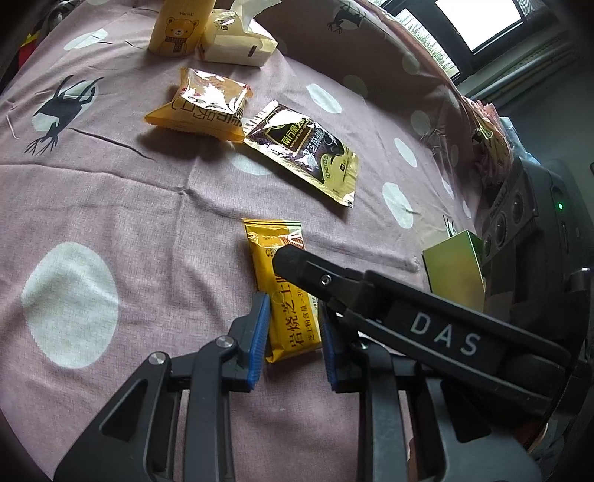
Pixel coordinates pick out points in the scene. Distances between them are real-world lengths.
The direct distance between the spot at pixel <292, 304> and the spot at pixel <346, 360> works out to 6.3 centimetres.
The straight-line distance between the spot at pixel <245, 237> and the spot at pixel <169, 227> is 5.2 centimetres.
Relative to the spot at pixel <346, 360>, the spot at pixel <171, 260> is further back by 4.7 centimetres.
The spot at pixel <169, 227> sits 12.5 centimetres from the camera.
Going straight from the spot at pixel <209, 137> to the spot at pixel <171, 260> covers 10.9 centimetres.
